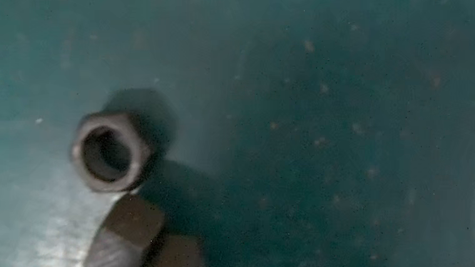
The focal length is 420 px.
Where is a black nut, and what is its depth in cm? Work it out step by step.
Position in the image: (111, 150)
Opposite edges: (71, 152), (153, 152)
Size in pixels = 153 - 71 = 82 px
Physical size ≈ 2.0 cm
Depth = focal length · physical size / size in pixels = 420 · 2.0 / 82 = 10.2 cm
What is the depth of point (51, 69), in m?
0.108
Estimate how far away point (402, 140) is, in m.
0.102
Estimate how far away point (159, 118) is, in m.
0.107
